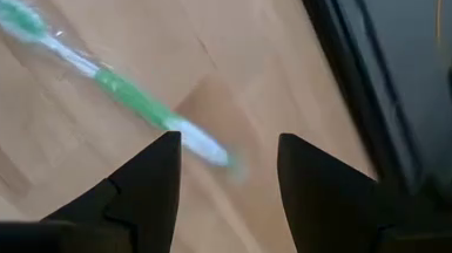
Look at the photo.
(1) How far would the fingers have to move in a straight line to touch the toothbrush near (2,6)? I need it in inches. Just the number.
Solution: 5.1
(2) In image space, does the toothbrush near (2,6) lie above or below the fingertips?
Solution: above
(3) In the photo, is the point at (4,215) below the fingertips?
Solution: yes
